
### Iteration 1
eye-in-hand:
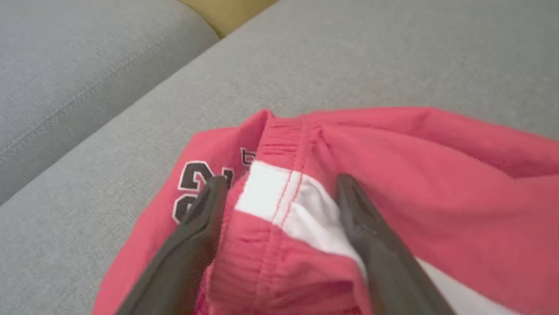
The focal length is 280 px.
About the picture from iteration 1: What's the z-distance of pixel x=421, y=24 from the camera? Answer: 270 mm.
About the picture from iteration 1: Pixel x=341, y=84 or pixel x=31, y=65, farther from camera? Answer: Pixel x=31, y=65.

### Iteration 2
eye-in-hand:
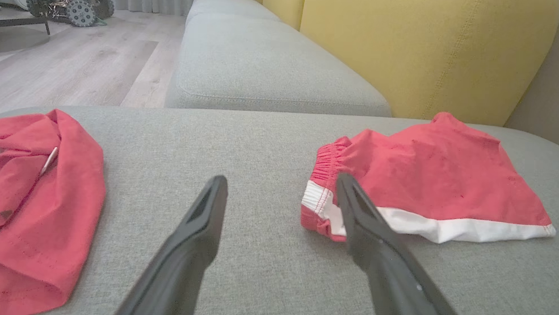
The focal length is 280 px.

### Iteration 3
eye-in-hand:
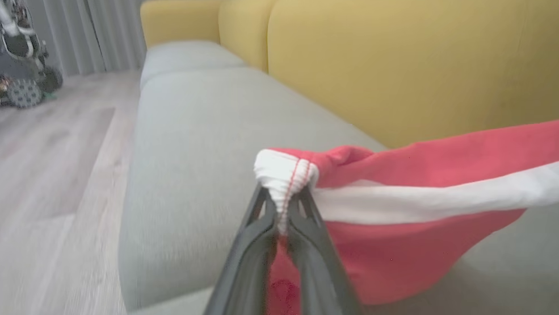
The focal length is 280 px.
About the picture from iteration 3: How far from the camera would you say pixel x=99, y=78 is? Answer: 2711 mm.

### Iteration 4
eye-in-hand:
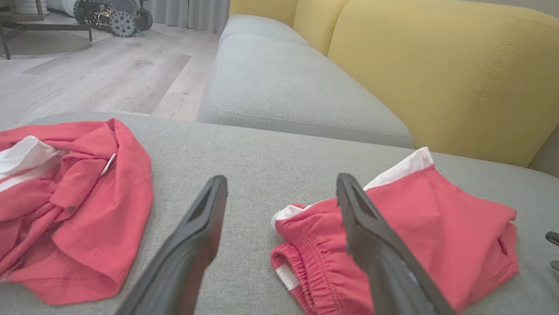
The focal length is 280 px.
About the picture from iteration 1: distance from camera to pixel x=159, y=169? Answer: 214 mm.
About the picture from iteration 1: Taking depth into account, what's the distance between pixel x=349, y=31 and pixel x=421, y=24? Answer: 70 mm.
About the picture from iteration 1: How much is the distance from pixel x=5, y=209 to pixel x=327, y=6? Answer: 378 mm.
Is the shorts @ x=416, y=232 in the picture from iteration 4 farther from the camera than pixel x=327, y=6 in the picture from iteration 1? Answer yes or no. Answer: No.
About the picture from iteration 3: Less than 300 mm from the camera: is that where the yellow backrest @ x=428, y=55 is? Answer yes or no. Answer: No.
